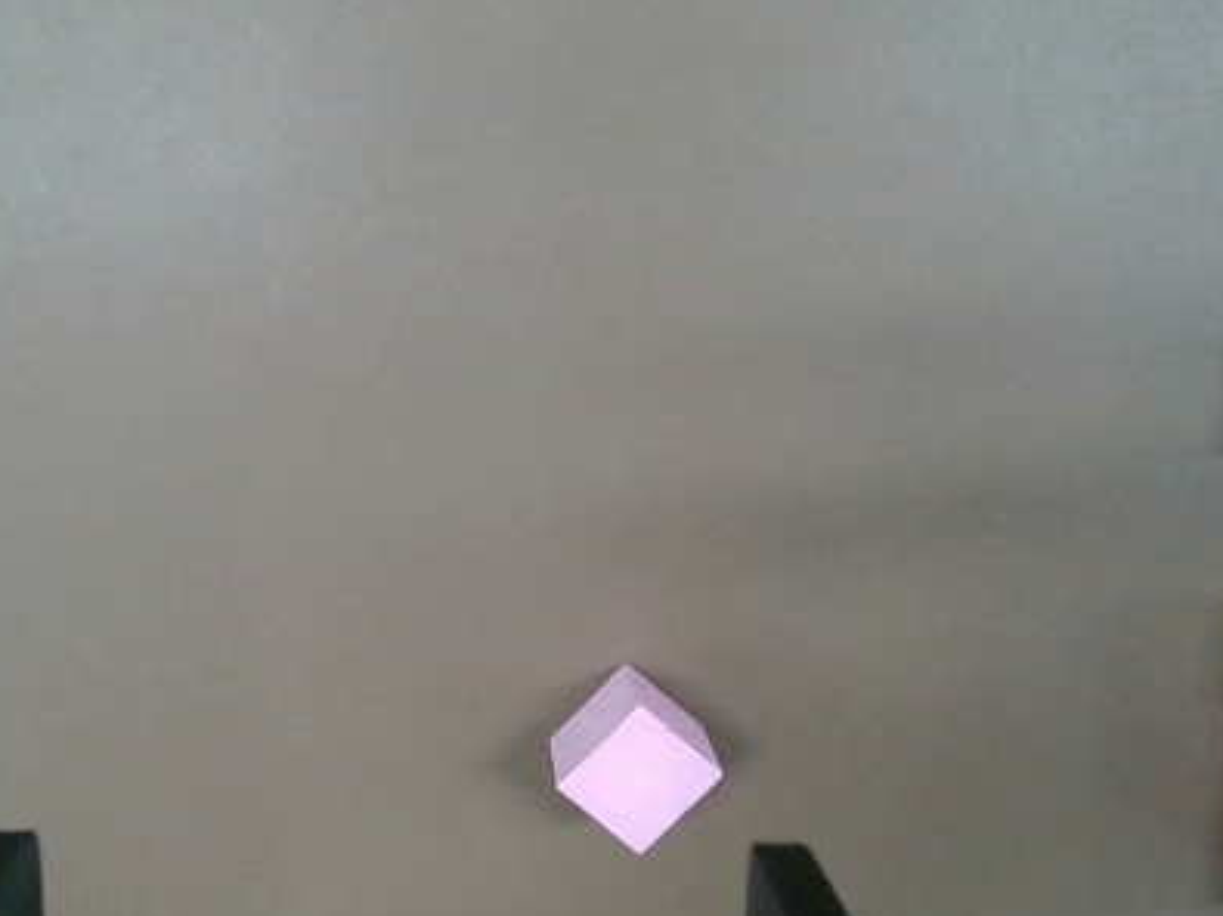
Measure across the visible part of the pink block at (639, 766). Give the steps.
Real span: about 7.8 cm
Endpoints: (579, 710), (687, 811)
Apparent span = sqrt((687 - 579)^2 + (811 - 710)^2) = 148 px
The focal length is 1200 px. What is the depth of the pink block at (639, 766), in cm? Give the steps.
Distance from the camera = focal length * real span / apparent span = 1200 * 7.8 / 148 = 63.2 cm
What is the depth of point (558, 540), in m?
0.656
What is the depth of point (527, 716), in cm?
67.7
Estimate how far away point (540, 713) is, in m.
0.676
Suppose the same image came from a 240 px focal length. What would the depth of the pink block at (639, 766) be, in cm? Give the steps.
Distance from the camera = focal length * real span / apparent span = 240 * 7.8 / 148 = 12.6 cm
